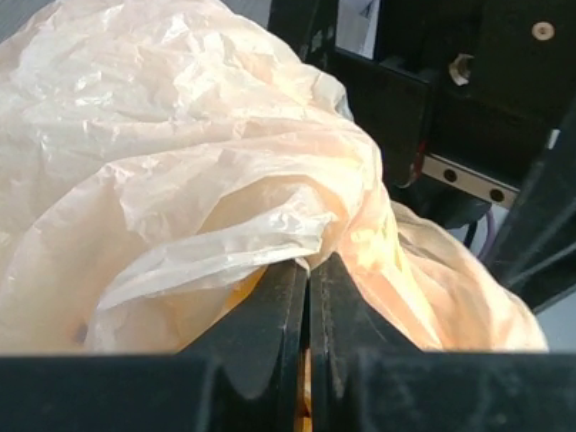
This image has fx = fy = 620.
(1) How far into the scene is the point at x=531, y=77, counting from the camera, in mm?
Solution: 191 millimetres
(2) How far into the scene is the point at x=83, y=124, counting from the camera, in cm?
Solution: 15.8 centimetres
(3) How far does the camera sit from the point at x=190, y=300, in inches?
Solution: 4.9 inches
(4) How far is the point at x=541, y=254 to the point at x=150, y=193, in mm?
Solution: 116 millimetres
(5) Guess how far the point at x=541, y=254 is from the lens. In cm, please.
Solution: 18.2 centimetres
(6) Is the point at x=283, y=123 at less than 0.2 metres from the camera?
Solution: yes
